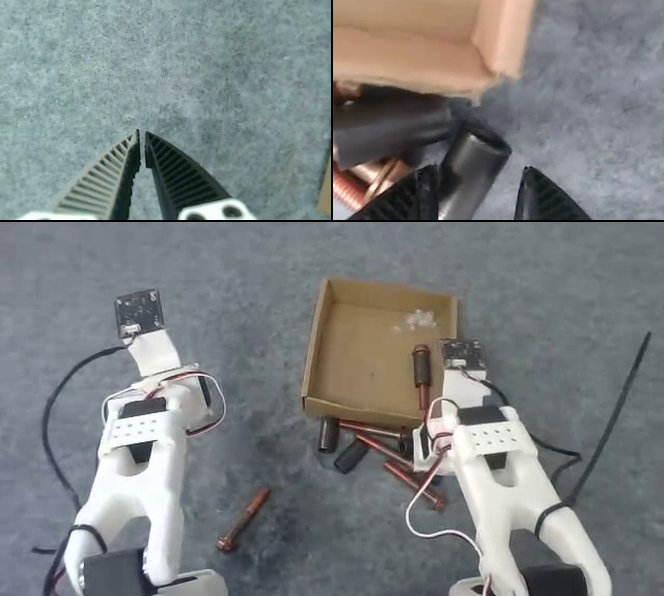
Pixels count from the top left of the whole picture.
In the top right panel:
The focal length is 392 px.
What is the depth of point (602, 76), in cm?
12.6
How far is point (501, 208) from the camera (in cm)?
14.0
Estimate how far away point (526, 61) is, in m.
0.126
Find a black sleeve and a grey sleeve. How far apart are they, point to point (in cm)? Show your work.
Black sleeve: at (391, 131), depth ~ 11.5 cm
Grey sleeve: at (468, 166), depth ~ 11.9 cm
Gap in the image plane ~ 2.5 cm
Depth gap = 11.9 - 11.5 = 0.4 cm
Straight-line distance = sqrt(gap in the image plane**2 + depth gap**2) = sqrt(2.5**2 + 0.4**2) = 2.5 cm
